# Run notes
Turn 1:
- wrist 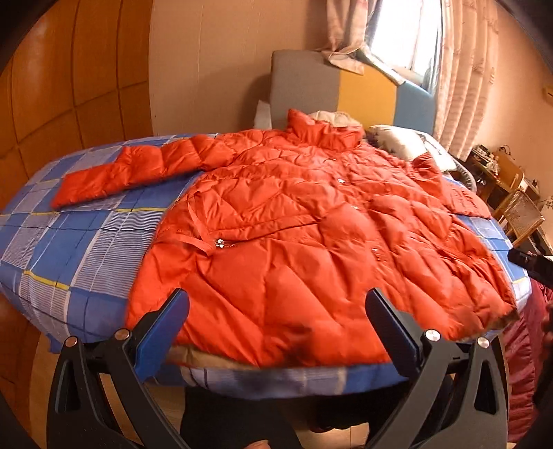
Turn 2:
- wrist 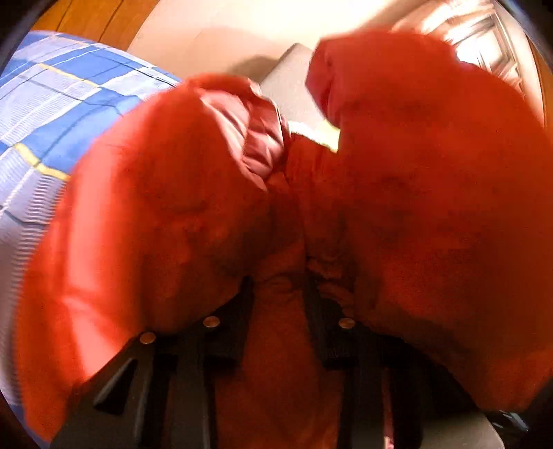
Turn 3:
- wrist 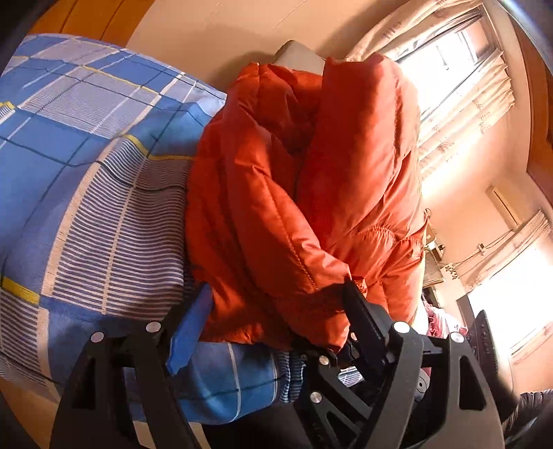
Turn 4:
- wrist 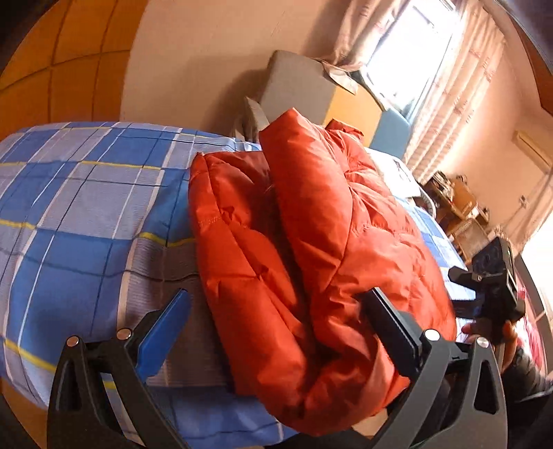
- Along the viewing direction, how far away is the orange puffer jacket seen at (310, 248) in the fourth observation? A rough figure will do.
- ~0.12 metres
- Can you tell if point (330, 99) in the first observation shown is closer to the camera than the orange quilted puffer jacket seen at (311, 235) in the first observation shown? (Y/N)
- N
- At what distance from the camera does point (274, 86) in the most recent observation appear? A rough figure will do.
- ~0.92 metres
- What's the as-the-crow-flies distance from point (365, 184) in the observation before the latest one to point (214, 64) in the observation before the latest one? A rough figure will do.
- ~1.44 metres
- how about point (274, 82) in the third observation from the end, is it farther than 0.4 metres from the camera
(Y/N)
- Y
